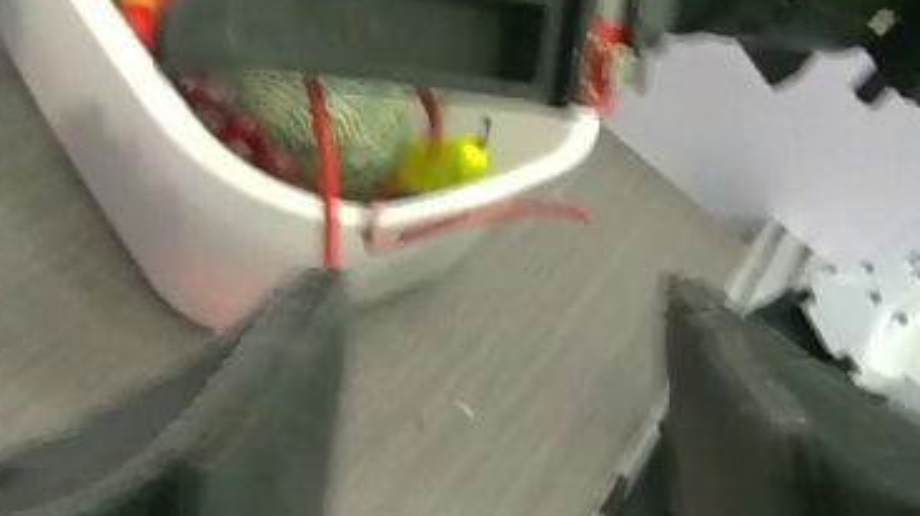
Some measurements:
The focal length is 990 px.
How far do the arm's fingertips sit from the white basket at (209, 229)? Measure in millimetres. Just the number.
346

